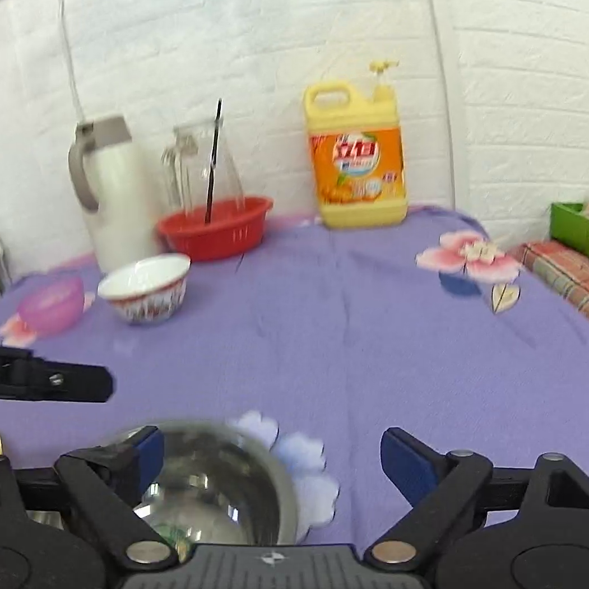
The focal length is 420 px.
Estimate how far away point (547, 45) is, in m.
0.529
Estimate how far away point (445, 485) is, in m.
0.077
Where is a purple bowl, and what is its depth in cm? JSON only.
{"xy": [52, 309], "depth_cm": 46.3}
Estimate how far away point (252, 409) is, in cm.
30.8
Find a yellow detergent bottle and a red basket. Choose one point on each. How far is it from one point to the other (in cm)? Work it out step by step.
Yellow detergent bottle: pixel (355, 134), depth ≈ 56.4 cm
Red basket: pixel (233, 230), depth ≈ 58.0 cm
Difference in the image plane ≈ 23.1 cm
Depth difference = 58.0 − 56.4 = 1.6 cm
Distance = √(difference in the image plane² + depth difference²) = √(23.1² + 1.6²) = 23.2 cm
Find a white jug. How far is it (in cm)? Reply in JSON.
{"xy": [112, 184], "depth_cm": 57.8}
